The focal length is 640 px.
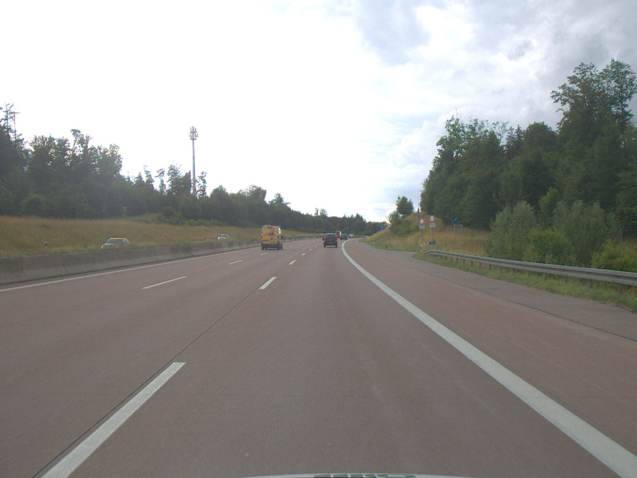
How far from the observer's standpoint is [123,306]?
14.5 metres

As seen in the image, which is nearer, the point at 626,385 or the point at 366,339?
the point at 626,385

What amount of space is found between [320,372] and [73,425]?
293 centimetres

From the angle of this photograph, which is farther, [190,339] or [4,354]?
[190,339]

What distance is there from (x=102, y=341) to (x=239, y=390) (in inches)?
152

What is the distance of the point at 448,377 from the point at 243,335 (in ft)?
13.0

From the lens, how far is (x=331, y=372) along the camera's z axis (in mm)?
7377

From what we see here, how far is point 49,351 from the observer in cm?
871

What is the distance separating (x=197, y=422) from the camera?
552 centimetres

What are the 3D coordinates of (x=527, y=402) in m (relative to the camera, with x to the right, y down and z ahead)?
(1.99, 1.48, 6.09)

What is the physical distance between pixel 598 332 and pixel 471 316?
279 cm

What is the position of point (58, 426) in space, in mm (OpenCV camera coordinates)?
(-2110, 1451, 5261)

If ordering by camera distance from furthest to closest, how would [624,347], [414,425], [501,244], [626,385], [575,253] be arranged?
1. [501,244]
2. [575,253]
3. [624,347]
4. [626,385]
5. [414,425]

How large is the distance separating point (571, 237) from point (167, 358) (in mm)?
27604

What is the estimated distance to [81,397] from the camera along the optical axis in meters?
6.21

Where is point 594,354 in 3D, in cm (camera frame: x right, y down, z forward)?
(378, 151, 872)

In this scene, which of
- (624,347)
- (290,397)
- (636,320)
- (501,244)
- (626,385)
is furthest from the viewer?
(501,244)

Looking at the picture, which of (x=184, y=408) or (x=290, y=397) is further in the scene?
(x=290, y=397)

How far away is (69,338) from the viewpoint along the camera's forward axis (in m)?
9.85

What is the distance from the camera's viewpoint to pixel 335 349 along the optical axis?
8989 millimetres

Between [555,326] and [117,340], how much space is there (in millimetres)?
7525

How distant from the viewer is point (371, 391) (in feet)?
21.3

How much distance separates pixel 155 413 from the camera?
5.66 meters
